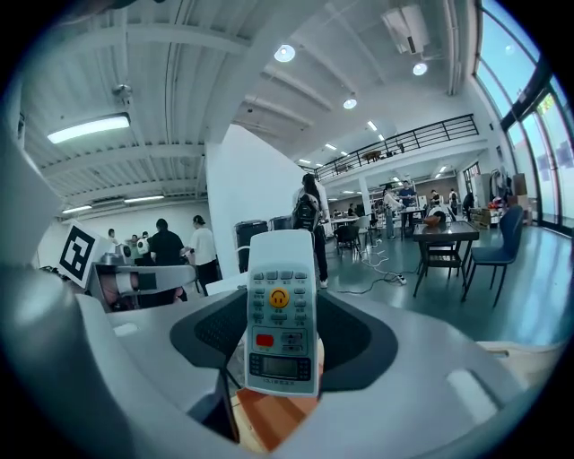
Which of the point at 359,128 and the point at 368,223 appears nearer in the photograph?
the point at 368,223

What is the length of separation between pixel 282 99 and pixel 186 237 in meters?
6.508

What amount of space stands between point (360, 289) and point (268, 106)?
660.5 centimetres

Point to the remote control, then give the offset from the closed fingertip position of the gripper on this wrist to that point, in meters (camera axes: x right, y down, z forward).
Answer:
[282,309], offset (0.005, 0.005, -0.022)

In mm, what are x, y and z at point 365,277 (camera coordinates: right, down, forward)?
(1111, 714, 1651)

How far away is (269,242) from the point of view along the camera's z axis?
105mm

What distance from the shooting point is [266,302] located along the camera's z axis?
0.290ft

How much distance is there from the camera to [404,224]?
3.070m

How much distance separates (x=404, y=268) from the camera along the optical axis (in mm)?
1509

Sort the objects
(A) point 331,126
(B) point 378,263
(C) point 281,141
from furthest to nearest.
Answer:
(C) point 281,141, (A) point 331,126, (B) point 378,263

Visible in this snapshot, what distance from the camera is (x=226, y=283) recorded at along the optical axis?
1099 mm

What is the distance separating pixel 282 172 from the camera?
133.51 inches

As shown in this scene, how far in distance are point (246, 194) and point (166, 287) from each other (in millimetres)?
2551

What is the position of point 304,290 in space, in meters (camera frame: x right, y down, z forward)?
(0.014, 0.045, 0.090)

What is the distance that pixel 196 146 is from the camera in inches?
77.15

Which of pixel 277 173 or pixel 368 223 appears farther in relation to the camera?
pixel 277 173

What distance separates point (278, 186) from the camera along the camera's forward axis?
318.8cm

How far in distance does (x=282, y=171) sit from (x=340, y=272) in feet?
9.051
